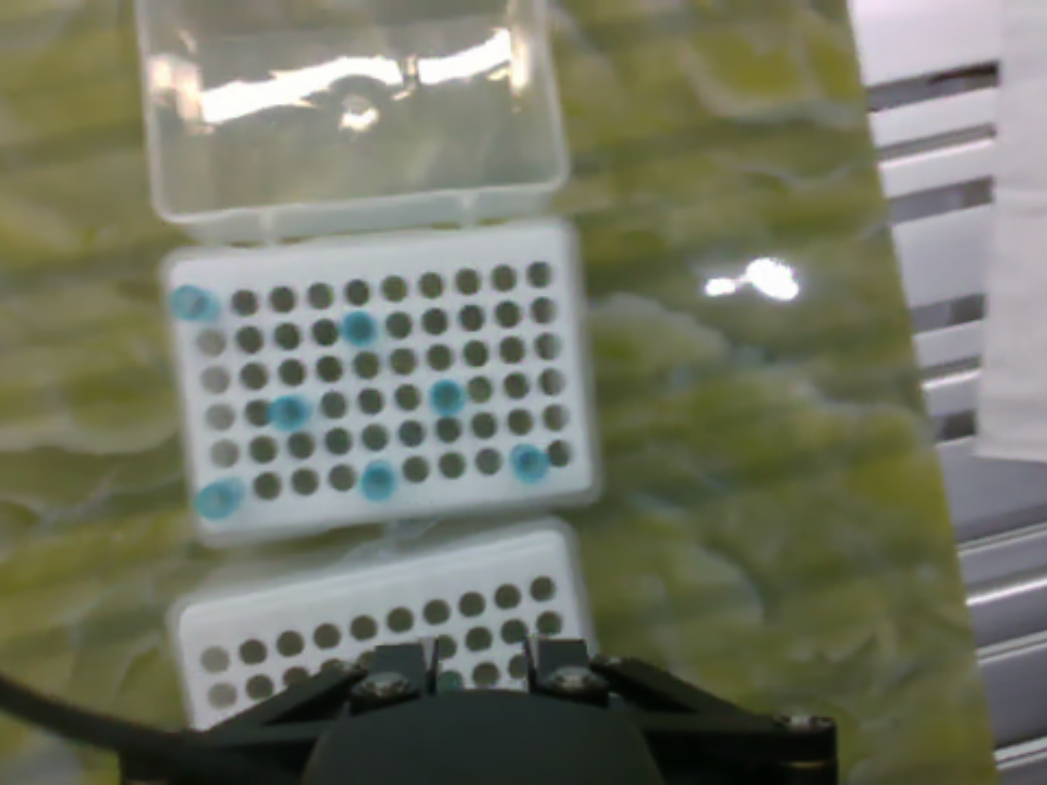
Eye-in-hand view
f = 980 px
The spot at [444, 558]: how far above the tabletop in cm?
The spot at [444, 558] is 5.1 centimetres above the tabletop.
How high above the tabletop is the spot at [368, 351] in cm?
The spot at [368, 351] is 5.4 centimetres above the tabletop.
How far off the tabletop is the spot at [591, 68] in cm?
The spot at [591, 68] is 0.0 centimetres above the tabletop.
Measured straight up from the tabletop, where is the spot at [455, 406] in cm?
The spot at [455, 406] is 5.7 centimetres above the tabletop.
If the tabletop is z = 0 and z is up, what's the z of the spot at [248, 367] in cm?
The spot at [248, 367] is 5.4 centimetres above the tabletop.
